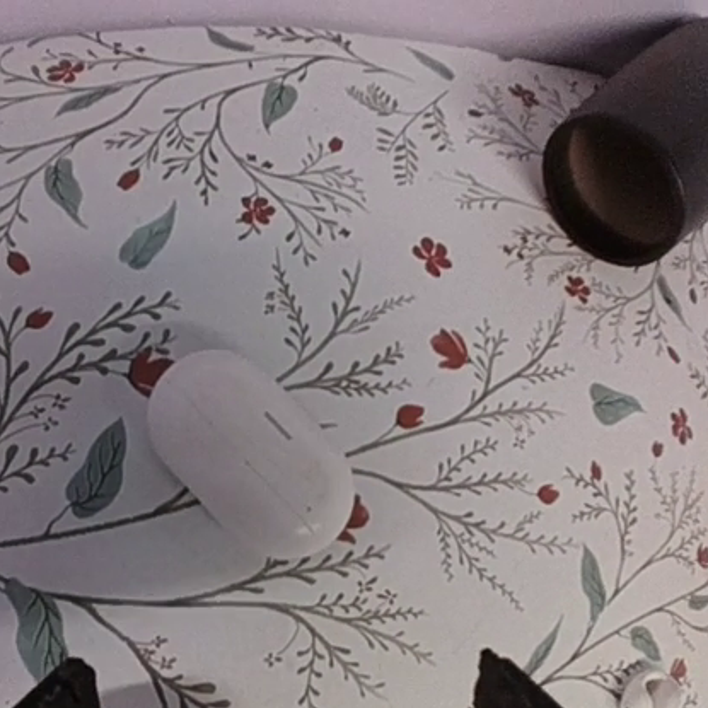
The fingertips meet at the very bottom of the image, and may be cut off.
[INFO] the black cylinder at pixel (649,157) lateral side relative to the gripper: Right
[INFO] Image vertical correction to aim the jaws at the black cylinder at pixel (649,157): Up
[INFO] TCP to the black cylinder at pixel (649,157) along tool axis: 151 millimeters
